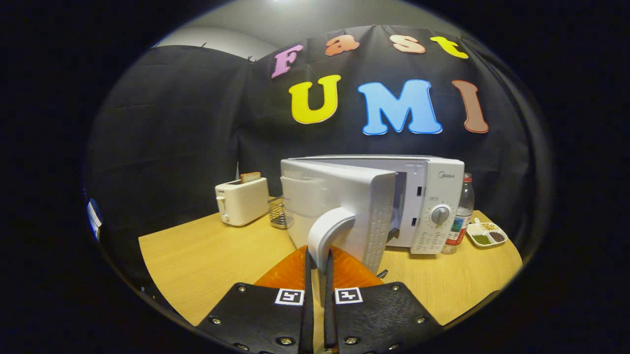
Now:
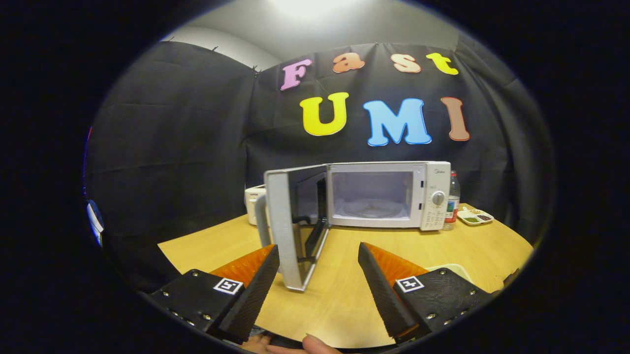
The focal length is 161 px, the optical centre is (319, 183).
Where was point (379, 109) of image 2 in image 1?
[377, 92]
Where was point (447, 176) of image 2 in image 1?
[458, 181]
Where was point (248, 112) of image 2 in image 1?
[241, 102]
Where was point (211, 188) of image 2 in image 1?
[200, 182]
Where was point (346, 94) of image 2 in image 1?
[338, 77]
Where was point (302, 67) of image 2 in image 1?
[293, 53]
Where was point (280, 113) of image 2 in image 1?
[269, 102]
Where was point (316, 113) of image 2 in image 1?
[305, 99]
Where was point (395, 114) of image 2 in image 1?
[397, 97]
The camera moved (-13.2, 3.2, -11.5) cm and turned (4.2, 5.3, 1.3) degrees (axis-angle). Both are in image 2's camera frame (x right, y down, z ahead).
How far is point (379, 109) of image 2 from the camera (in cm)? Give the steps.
Same point in image 1: (377, 92)
Lens distortion: too large to triangulate
Depth ≈ 73.8 cm
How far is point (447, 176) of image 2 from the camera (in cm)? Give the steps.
Same point in image 1: (458, 181)
Lens distortion: too large to triangulate
Depth ≈ 34.8 cm
